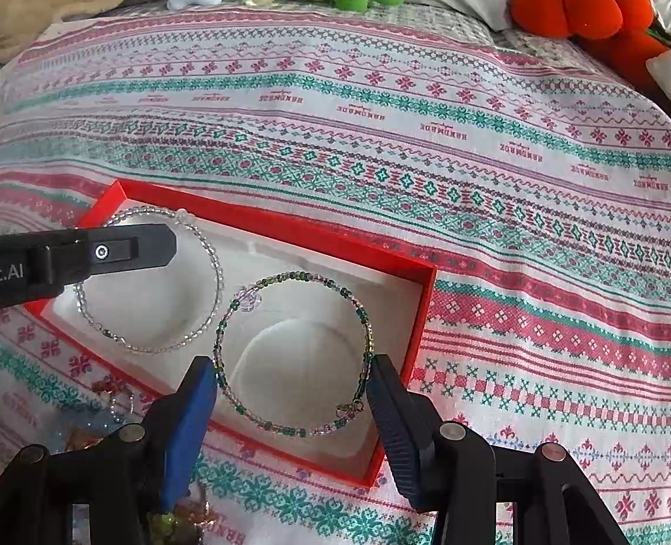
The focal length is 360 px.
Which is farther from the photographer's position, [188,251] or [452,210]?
[452,210]

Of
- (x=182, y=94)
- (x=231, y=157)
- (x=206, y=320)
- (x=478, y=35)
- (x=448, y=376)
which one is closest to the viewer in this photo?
(x=206, y=320)

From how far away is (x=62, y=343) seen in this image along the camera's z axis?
17.4cm

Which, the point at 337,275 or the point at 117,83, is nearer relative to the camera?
the point at 337,275

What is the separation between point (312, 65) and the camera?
0.298 metres

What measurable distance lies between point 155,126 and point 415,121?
219mm

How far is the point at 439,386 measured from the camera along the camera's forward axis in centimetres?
17.0

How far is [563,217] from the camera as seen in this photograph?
0.791ft

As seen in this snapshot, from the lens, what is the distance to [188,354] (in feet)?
0.458

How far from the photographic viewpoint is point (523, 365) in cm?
17.4

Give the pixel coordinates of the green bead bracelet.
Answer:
[291, 283]

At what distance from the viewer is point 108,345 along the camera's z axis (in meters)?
0.134

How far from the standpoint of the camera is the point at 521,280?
7.90 inches

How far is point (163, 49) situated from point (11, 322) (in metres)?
0.341

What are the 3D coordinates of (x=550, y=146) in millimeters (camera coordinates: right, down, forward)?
(197, -111, 267)

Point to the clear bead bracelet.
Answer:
(152,347)

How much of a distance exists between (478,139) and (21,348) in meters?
0.381

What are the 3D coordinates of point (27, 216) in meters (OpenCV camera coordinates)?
(-0.249, -0.047, 0.209)

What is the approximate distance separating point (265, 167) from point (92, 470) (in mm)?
209
